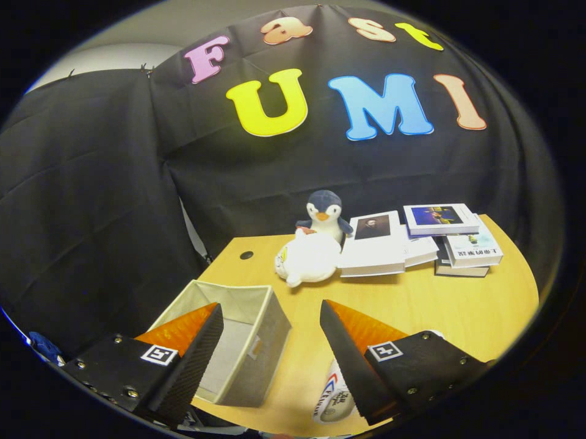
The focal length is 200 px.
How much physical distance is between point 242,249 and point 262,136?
538 mm

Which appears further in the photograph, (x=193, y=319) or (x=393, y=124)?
(x=393, y=124)

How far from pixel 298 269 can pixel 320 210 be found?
19.8 centimetres

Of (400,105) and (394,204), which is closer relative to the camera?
(400,105)

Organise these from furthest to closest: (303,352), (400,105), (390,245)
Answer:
(400,105) → (390,245) → (303,352)

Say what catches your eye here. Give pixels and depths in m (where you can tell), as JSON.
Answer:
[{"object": "wooden table", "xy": [423, 304], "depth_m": 0.344}, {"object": "white plush toy", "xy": [308, 259], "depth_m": 0.492}, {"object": "storage box", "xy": [265, 341], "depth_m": 0.257}, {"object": "shoe", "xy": [334, 400]}, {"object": "penguin plush", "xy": [325, 214], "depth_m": 0.561}]

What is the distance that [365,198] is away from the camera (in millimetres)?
763

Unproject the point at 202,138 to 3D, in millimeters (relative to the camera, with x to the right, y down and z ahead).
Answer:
(-400, -434, 785)

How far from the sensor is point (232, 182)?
33.98 inches

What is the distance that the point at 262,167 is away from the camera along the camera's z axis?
0.803m

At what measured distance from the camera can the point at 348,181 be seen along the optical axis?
0.749 metres

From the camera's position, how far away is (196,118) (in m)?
0.741

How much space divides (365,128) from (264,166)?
44.3 cm

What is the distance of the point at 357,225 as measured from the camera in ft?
2.092

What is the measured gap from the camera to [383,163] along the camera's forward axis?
0.675 meters

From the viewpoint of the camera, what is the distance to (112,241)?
60.6 cm

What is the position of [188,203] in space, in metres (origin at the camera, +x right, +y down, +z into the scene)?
(-0.558, -0.106, 0.976)

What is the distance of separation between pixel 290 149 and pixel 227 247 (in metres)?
0.552
